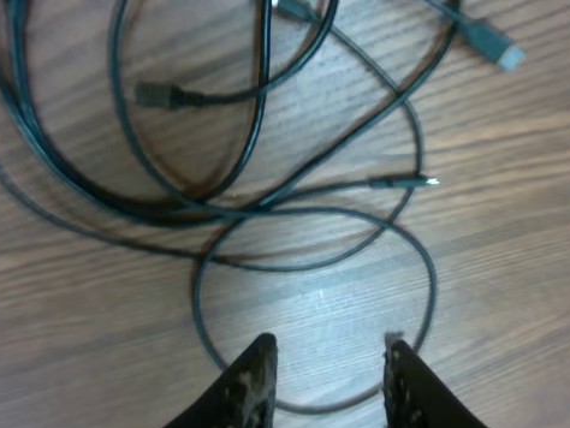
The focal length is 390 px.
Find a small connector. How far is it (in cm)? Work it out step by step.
Location: (158, 95)
Edge pixels: (135, 92), (182, 98)
Size in the image = sqrt((182 - 135)**2 + (98 - 92)**2) = 47 px
Actual size ~ 2.4 cm
Depth = focal length * actual size / size in the image = 390 * 2.4 / 47 = 19.9 cm
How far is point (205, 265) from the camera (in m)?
0.239
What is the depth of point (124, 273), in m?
0.234
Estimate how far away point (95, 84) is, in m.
0.198
